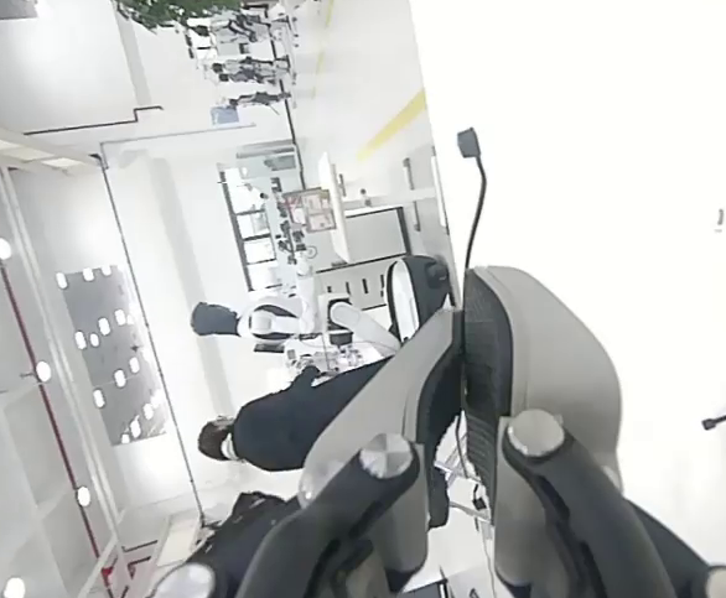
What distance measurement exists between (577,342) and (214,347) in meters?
6.65

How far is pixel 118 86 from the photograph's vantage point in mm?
6513

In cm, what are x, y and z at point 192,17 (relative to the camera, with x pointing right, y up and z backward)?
(-149.2, 260.3, -548.3)

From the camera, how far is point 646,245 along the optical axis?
0.30 metres

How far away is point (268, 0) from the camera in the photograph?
5.49 meters

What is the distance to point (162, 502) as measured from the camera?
22.239ft

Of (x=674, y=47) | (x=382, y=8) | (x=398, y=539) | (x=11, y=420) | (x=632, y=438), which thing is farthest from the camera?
(x=11, y=420)

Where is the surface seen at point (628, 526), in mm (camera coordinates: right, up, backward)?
(36, -31, -69)

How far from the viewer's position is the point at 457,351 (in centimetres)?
11.2

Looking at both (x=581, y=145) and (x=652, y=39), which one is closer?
(x=652, y=39)

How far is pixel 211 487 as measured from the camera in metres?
6.43

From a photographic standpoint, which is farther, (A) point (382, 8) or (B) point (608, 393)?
(A) point (382, 8)

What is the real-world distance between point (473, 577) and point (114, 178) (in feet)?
17.89

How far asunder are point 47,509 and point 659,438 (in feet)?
23.14

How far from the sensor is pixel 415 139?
318.1 cm

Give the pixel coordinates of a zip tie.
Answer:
(480, 211)

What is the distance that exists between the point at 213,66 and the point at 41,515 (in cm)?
482.3

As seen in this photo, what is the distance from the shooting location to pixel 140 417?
6.75 meters
